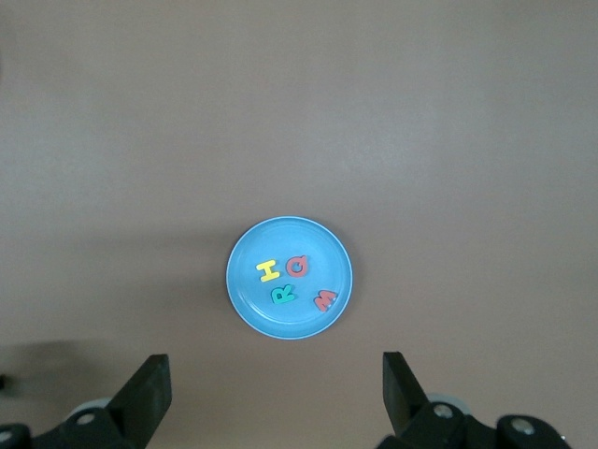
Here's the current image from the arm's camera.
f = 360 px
point (373, 125) ↔ point (148, 375) distance (centimetres):
50.7
point (576, 48) depth estimate (centimetres):
53.9
camera-to-point (172, 408) distance (centimetres):
62.2
camera depth of point (373, 125) (centimetres):
55.9
point (156, 63) camera depth (centimetres):
55.6
point (262, 142) depth from viewpoint (centimetres):
56.7
